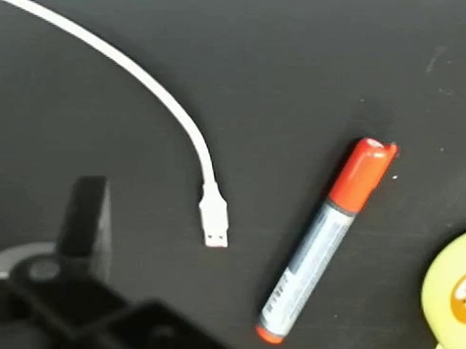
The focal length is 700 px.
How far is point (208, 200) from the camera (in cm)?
36.7
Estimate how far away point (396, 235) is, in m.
0.396
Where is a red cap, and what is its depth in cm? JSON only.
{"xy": [372, 156], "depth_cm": 35.7}
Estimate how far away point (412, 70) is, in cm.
35.3
